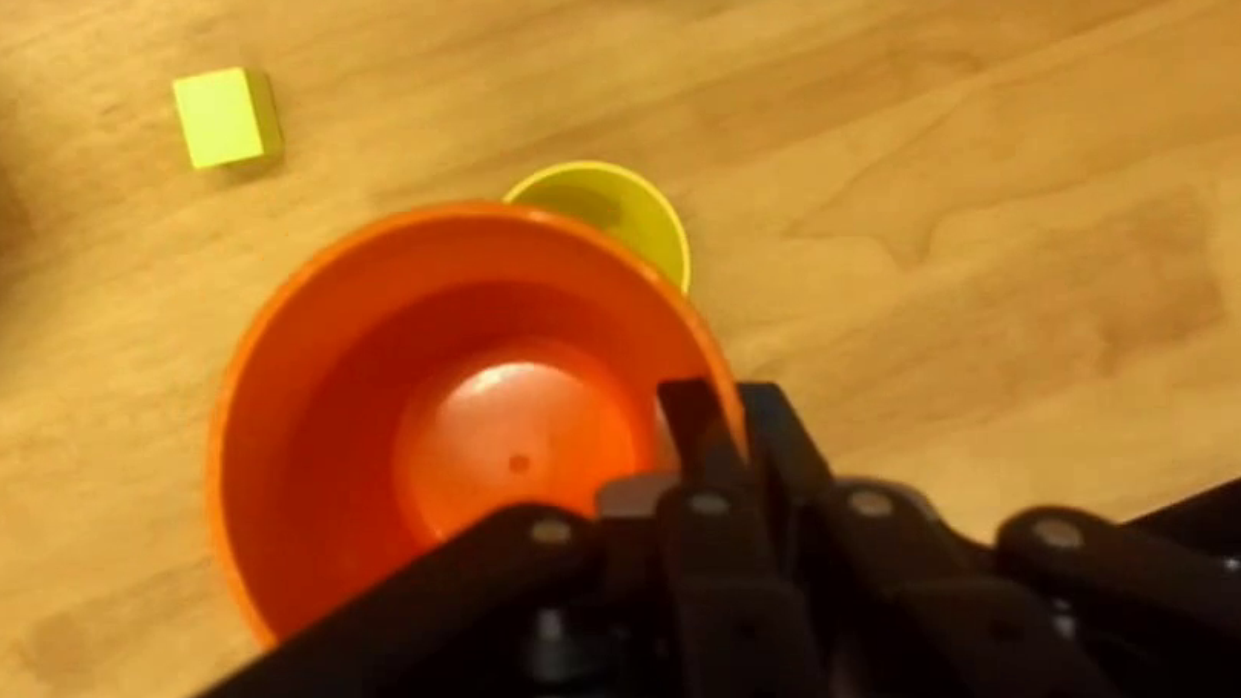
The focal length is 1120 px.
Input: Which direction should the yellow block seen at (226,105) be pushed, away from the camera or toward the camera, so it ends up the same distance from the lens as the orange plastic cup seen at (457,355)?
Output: toward the camera
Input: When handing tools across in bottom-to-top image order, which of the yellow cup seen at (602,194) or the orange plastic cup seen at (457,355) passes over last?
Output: the yellow cup
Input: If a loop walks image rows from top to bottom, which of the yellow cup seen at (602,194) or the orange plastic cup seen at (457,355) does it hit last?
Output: the orange plastic cup
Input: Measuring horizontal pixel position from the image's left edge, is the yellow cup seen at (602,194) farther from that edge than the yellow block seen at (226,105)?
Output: yes
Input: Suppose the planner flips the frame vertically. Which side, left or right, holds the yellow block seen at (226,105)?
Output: left
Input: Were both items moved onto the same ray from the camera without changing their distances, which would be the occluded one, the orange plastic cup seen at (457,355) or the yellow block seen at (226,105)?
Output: the yellow block
